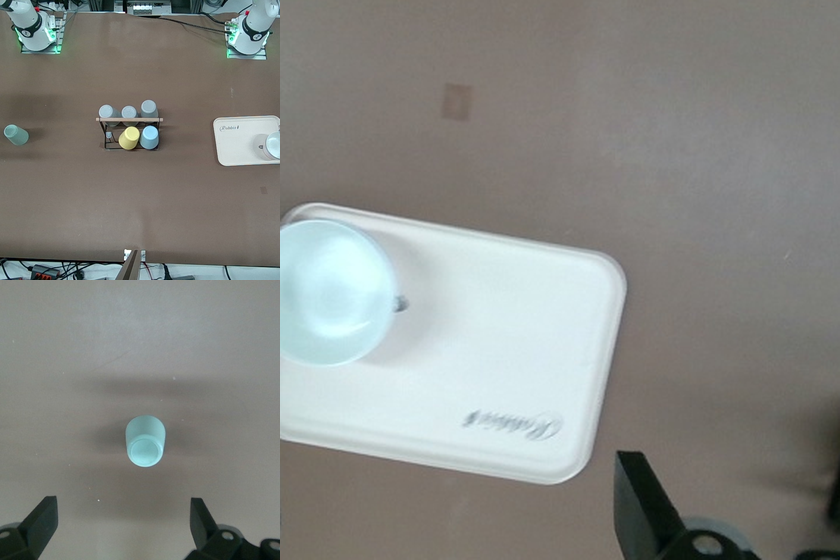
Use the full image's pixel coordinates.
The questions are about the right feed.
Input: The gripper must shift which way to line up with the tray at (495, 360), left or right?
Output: Right.
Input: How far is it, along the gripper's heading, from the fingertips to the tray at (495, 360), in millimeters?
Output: Around 348 mm.
